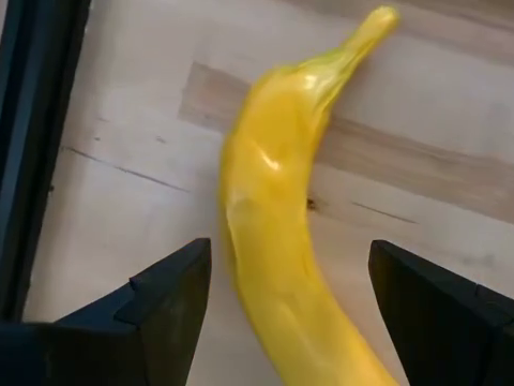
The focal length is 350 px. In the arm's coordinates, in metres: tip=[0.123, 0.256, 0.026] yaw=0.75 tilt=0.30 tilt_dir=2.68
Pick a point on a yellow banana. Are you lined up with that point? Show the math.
Yellow banana: at (319, 352)
Where the gripper would land: (298, 251)
Error right in the picture: about 0.008 m
Error up in the picture: about -0.034 m
Picture right, in the arm's axes = (cos(yaw), sin(yaw)) = (cos(0.75), sin(0.75)) = (0.732, 0.682)
Picture up, in the arm's axes = (-sin(yaw), cos(yaw)) = (-0.682, 0.732)
Move = error right * picture right + error up * picture up = 0.008 * (0.732, 0.682) + (-0.034) * (-0.682, 0.732) = (0.029, -0.019) m
New position = tip + move = (0.123, 0.256) + (0.029, -0.019) = (0.152, 0.237) m
Distance to move = sqrt(0.029^2 + (-0.019)^2) = 0.035 m
Lined up (within 0.02 m)? 0.035 >= 0.02, so no
